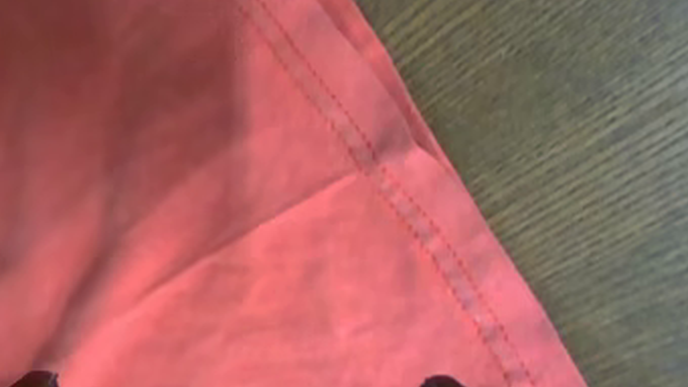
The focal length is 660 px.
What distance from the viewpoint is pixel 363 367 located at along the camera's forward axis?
7.84 inches

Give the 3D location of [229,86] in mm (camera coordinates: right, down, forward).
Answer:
(-32, -30, 181)

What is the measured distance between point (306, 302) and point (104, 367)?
0.287ft

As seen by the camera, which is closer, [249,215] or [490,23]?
[490,23]

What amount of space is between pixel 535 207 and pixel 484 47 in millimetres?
44

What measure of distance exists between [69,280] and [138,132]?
2.62 inches

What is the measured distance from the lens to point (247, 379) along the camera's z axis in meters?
0.213

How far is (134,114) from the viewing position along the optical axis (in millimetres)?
193

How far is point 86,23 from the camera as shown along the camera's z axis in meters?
0.186

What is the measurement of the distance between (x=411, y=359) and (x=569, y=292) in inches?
1.82

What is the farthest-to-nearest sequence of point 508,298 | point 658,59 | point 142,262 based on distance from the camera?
point 142,262, point 508,298, point 658,59

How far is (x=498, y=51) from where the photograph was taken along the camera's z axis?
6.63 inches

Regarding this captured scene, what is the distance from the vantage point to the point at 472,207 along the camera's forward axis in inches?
7.24

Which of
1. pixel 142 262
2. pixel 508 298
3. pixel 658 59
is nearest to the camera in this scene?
pixel 658 59

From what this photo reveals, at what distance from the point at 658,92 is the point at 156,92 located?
0.425 ft

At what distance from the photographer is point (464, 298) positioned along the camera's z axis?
0.613 feet

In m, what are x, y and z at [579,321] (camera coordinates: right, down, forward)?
(0.062, 0.034, 0.189)

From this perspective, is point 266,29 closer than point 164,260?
Yes

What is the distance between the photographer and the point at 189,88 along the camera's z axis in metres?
0.185

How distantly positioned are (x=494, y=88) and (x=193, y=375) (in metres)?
0.133

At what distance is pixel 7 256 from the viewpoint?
226 mm

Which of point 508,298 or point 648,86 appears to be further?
point 508,298

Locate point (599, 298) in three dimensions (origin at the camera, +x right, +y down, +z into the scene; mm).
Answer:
(66, 27, 185)
